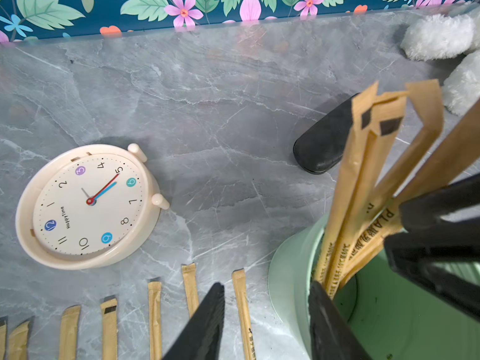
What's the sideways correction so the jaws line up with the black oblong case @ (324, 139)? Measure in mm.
Just about 72 millimeters to the right.

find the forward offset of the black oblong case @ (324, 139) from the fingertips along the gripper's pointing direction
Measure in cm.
About 20.5 centimeters, forward only.

